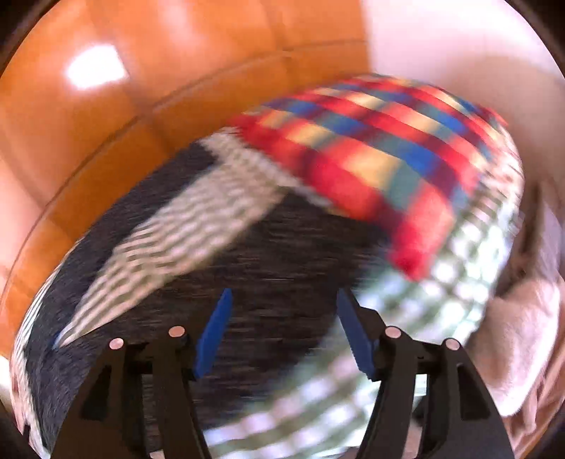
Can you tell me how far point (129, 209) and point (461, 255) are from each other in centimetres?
52.7

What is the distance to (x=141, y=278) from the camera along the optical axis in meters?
0.251

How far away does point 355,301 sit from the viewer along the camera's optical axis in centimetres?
9.7

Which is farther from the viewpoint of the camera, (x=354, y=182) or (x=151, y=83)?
(x=151, y=83)

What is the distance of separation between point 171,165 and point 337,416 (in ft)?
1.627

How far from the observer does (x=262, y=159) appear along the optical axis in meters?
0.335

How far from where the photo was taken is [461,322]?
129 millimetres

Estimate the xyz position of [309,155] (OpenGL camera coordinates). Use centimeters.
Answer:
(3.1, 9.6, -23.8)

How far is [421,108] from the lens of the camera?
0.756ft

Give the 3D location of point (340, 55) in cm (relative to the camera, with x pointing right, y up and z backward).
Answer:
(19.0, 60.8, -51.4)

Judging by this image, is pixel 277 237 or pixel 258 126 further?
pixel 258 126

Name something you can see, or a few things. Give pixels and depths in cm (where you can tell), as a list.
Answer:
- pants (268,268): 21.0 cm
- pale cloth (523,339)

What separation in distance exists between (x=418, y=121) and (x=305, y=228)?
21.0cm

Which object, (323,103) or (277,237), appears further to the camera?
(323,103)

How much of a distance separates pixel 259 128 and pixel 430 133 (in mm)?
262

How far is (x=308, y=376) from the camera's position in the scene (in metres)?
0.144

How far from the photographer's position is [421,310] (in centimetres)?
15.0

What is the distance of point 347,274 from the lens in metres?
0.185
